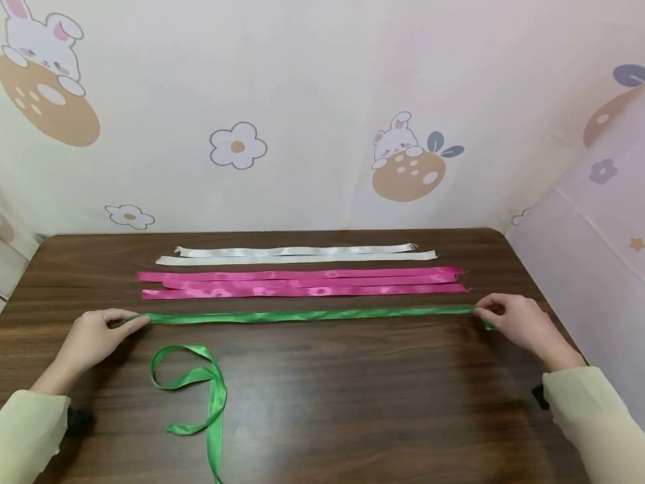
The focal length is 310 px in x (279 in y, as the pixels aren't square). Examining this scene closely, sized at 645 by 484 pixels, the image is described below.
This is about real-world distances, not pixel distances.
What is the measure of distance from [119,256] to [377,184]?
0.527 m

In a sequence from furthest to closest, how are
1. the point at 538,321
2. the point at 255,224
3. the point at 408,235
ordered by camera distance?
the point at 408,235 → the point at 255,224 → the point at 538,321

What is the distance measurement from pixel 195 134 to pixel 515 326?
2.040ft

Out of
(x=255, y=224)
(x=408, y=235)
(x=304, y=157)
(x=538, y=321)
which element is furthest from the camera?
(x=408, y=235)

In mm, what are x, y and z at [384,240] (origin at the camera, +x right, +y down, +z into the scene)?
(134, -3, 701)

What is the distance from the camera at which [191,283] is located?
0.553 m

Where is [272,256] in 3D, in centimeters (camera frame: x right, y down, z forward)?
(-9.9, 3.2, 61.9)

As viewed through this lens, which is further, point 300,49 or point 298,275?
point 298,275

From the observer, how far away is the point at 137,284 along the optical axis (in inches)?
21.82

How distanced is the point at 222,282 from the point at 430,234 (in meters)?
0.469

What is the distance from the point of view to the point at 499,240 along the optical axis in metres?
0.745

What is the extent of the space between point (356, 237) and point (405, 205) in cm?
12.4

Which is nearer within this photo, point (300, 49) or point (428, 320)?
point (300, 49)

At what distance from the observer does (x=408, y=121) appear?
0.511 metres

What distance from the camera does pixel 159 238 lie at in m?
0.623

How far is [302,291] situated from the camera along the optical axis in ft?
1.906

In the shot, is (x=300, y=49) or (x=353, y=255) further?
(x=353, y=255)

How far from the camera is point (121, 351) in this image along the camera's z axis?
19.08 inches

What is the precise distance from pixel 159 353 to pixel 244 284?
0.184 meters

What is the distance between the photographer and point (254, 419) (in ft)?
1.471

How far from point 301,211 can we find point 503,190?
15.70 inches

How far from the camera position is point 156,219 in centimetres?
60.0

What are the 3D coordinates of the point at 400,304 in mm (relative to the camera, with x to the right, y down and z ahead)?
(145, 129, 598)
